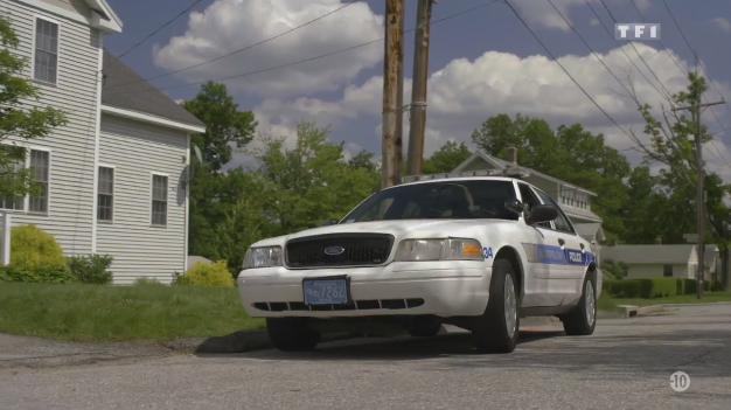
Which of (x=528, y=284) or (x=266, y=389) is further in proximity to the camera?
(x=528, y=284)

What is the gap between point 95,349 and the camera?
8492mm

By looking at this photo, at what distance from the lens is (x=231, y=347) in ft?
29.7

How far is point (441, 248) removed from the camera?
25.3ft

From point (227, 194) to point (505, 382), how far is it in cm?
5326

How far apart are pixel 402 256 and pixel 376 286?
329 mm

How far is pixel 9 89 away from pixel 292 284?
32.8 feet

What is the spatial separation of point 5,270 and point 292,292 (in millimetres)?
10737

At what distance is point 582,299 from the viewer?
10758 millimetres

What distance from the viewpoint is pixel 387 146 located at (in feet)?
47.6

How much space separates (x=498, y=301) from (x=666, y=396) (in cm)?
262

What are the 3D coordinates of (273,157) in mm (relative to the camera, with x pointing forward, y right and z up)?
(55531, -5238, 2736)

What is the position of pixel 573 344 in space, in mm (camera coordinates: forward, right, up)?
(9289, 1992, -1328)

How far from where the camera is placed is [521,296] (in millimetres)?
8633

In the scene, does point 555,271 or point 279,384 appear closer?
point 279,384

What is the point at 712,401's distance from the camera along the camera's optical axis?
17.2 ft

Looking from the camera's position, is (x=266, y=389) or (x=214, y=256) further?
(x=214, y=256)

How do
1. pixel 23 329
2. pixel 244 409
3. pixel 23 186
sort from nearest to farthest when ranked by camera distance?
pixel 244 409
pixel 23 329
pixel 23 186

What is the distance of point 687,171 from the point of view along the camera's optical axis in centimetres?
5372

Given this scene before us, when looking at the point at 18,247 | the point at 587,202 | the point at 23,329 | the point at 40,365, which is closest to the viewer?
the point at 40,365

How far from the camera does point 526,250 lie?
8766 mm

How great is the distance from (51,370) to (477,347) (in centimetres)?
343

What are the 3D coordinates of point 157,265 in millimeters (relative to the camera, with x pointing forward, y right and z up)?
(25688, -5509, -1605)
